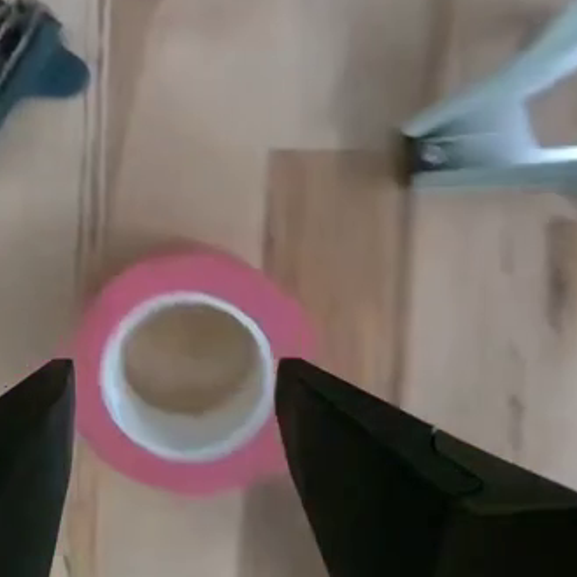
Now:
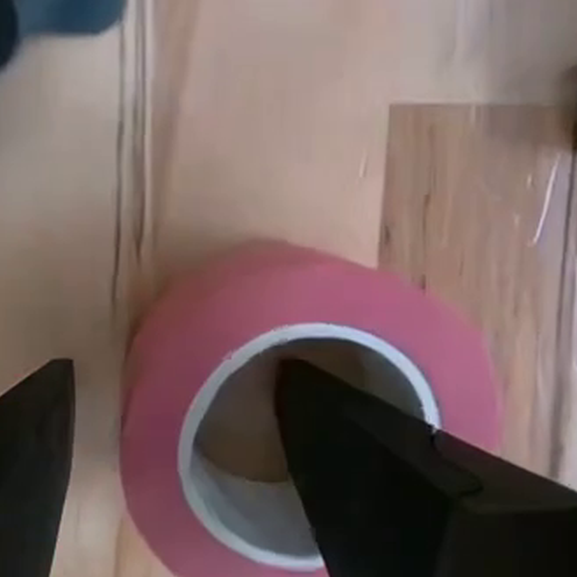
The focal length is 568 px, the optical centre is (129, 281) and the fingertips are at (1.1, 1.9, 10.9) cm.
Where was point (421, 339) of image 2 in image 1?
[263, 310]
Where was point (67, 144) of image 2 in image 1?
[47, 169]
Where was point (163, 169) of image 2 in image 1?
[112, 188]
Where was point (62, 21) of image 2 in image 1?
[43, 89]
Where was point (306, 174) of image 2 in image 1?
[211, 195]
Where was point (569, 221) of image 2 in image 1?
[399, 234]
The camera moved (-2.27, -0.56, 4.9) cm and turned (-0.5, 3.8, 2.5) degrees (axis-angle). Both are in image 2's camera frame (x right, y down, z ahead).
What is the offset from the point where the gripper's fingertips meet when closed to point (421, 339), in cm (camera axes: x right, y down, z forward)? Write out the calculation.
In image 1: (263, 310)
Lens distortion: small
Without the rotation = (263, 310) rotated by (0.5, -3.8, -2.5) degrees = (225, 300)
Parallax in x = 225 − 421 = -196 px
Pixels from centre = 225 − 129 = 96 px
Depth = (focal length × move right − pixels from centre × move ahead) / parallax = (568 × (-2.27) − 96 × 4.9) / (-196) = (-1289.36 − 470.4) / (-196) = -1759.76 / (-196) = 9.0 cm
Right of the camera = (x − centre x) × depth / focal length = (421 − 129) × 9.0 / 568 = 4.6 cm
Down from the camera = (y − centre y) × depth / focal length = (339 − 281) × 9.0 / 568 = 0.9 cm
From the fingertips = (right, down, depth) − fingertips = (4.6, 0.9, 9.0) − (1.1, 1.9, 10.9) = (3.5, -1.0, -1.9) cm
Between the fingers? maybe
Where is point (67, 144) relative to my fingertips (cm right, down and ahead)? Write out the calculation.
In image 1: (47, 169)
Lens distortion: small
Without the rotation = (47, 169) rotated by (0.5, -3.8, -2.5) degrees = (3, 167)
Parallax in x = 3 − 67 = -64 px
Pixels from centre = 3 − 129 = -126 px
Depth = (focal length × move right − pixels from centre × move ahead) / parallax = (568 × (-2.27) − (-126) × 4.9) / (-64) = (-1289.36 − (-617.4)) / (-64) = -671.96 / (-64) = 10.5 cm
Right of the camera = (x − centre x) × depth / focal length = (67 − 129) × 10.5 / 568 = -1.1 cm
Down from the camera = (y − centre y) × depth / focal length = (144 − 281) × 10.5 / 568 = -2.5 cm
From the fingertips = (right, down, depth) − fingertips = (-1.1, -2.5, 10.5) − (1.1, 1.9, 10.9) = (-2.2, -4.4, -0.4) cm
Between the fingers? no
